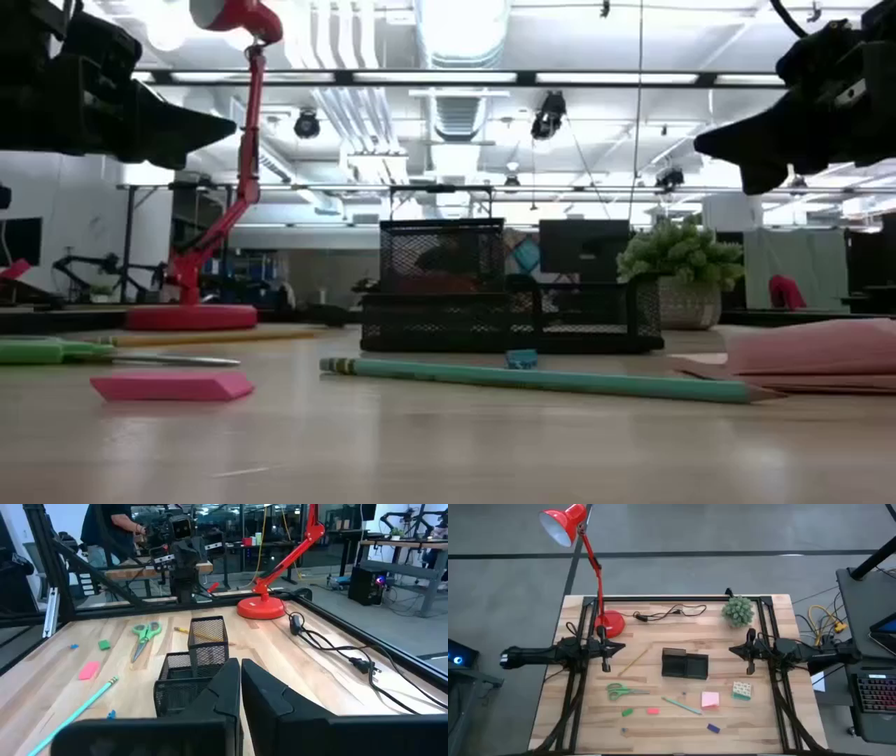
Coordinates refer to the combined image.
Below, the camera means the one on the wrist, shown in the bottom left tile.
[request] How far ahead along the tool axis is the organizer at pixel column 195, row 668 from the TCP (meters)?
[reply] Around 0.173 meters forward.
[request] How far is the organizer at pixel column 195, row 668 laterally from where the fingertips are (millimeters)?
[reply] That's 48 millimeters left.
